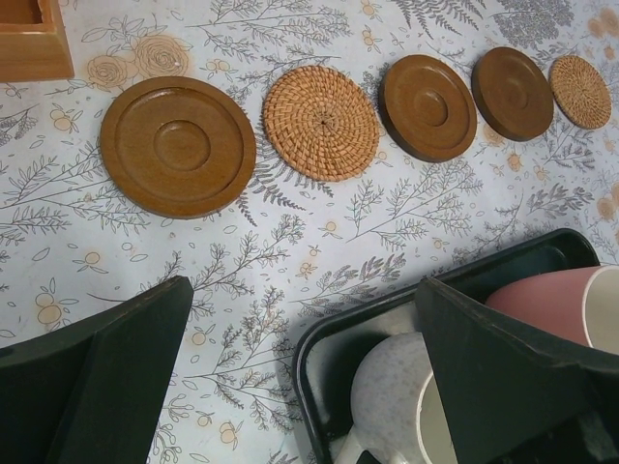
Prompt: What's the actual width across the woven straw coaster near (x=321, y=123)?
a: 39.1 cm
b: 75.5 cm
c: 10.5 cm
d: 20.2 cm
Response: c

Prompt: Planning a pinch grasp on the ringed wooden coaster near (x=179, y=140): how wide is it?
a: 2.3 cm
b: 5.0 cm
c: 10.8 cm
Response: c

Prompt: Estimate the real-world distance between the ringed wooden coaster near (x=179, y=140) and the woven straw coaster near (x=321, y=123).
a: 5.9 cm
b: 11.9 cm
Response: b

